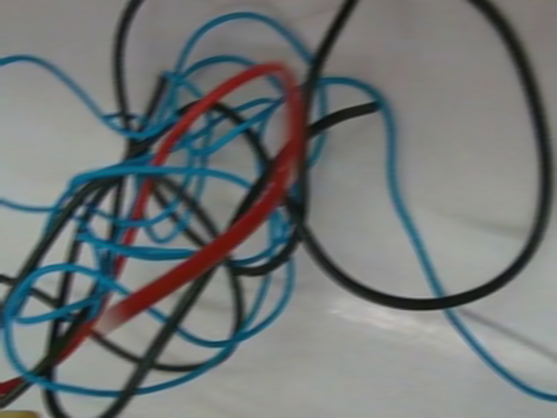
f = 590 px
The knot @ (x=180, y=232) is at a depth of 22.2cm.
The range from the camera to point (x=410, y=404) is 18.9cm.
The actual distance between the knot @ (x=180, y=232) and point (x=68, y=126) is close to 6.6cm.
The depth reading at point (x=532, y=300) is 16.1cm.
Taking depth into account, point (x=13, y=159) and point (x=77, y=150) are 4.0cm apart.
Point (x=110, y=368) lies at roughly 26.6cm from the camera.
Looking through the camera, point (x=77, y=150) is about 24.4cm away.
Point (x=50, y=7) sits 23.3cm from the camera.
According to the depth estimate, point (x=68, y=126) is 24.3cm from the camera.
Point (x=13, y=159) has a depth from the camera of 26.6cm.
